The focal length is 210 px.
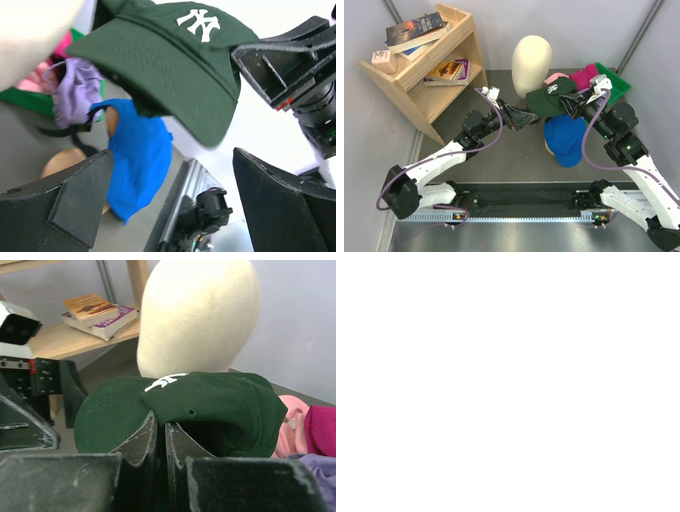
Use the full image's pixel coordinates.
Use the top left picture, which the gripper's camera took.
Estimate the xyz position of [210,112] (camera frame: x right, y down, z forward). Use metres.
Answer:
(0.032, -0.012, 0.169)

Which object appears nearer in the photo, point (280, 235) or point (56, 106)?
point (280, 235)

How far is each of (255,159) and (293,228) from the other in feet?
0.16

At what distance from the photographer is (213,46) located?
173 mm

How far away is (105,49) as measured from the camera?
0.510 feet

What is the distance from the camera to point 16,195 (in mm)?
66

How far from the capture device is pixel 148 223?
490 mm

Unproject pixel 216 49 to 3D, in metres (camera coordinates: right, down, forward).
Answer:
(0.040, -0.066, 0.177)

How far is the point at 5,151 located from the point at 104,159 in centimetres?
34.9

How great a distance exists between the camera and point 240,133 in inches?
28.99

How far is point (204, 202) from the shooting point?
1.601ft

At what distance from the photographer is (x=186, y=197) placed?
0.64 metres

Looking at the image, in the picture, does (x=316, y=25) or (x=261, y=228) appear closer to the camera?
(x=261, y=228)

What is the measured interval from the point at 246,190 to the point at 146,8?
0.17 metres

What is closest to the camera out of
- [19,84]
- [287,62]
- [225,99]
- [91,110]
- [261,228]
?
[261,228]

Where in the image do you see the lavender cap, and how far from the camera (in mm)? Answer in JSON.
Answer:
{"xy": [73, 92], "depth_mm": 415}

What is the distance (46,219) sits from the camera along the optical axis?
0.07 m

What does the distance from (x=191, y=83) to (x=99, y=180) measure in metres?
0.10
